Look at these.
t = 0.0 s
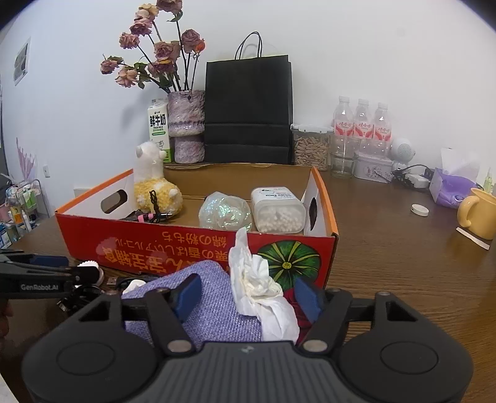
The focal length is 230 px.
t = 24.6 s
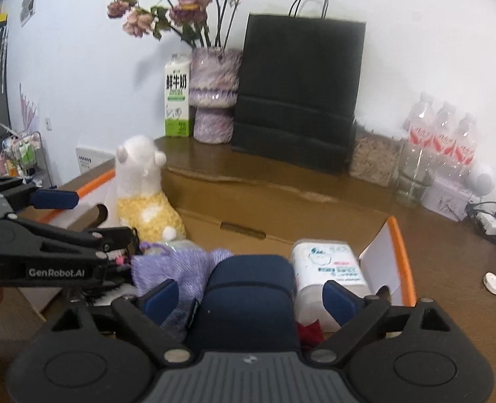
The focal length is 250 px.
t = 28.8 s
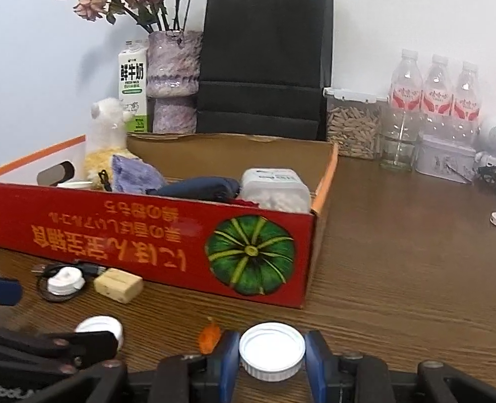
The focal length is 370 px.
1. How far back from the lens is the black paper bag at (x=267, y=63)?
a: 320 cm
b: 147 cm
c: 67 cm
c
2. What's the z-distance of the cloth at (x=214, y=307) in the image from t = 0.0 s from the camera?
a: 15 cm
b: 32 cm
a
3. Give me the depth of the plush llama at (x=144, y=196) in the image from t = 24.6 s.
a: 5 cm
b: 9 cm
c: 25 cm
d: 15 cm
c
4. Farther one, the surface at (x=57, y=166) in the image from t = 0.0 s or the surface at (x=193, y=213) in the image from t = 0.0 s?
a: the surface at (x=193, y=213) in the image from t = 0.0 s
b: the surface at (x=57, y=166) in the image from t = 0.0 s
b
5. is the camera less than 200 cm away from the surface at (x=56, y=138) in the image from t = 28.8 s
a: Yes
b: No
a
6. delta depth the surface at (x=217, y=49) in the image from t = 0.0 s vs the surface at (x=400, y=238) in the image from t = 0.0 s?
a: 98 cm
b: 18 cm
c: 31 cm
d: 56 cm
c
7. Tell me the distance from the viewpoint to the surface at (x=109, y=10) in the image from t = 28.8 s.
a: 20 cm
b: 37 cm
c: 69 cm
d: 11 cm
c
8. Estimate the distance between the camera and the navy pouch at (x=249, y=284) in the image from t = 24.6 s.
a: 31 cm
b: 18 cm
b
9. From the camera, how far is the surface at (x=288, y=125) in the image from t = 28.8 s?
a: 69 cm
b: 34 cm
a
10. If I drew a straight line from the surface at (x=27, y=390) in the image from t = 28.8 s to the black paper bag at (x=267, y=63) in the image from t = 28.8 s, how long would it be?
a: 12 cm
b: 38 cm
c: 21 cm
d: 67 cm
d
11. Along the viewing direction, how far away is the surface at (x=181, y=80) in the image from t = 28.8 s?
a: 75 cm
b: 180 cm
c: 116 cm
a
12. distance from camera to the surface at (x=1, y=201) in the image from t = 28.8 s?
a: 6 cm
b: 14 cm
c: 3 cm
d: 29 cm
d
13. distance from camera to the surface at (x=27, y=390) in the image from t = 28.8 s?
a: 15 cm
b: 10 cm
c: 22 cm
b
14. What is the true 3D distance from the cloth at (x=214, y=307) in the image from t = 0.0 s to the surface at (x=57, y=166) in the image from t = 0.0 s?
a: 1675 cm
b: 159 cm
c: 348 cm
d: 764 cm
b
